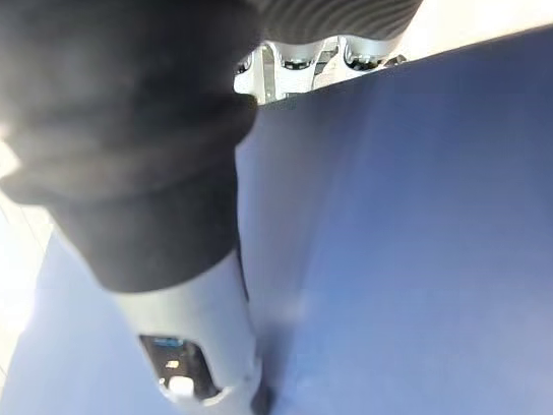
<question>Which of the two, pixel (222, 342) or pixel (82, 281), is further from the camera?</question>
<answer>pixel (82, 281)</answer>
<question>Determine whether pixel (488, 191) is located at a distance greater than 20cm from the camera.</question>
<answer>nope</answer>
<question>Is pixel (143, 315) more distant from the camera than 14cm?</question>
<answer>nope</answer>
<question>For this image, determine the depth of pixel (212, 93). I need it in centimeters. Just the number.</question>
<answer>7</answer>
<question>Which sits in front relative to the camera, pixel (525, 136) or pixel (165, 292)?</question>
<answer>pixel (165, 292)</answer>
<question>What is the true 3D distance from pixel (488, 191) to pixel (82, 281), in centimeters? Just the number.</question>
<answer>20</answer>
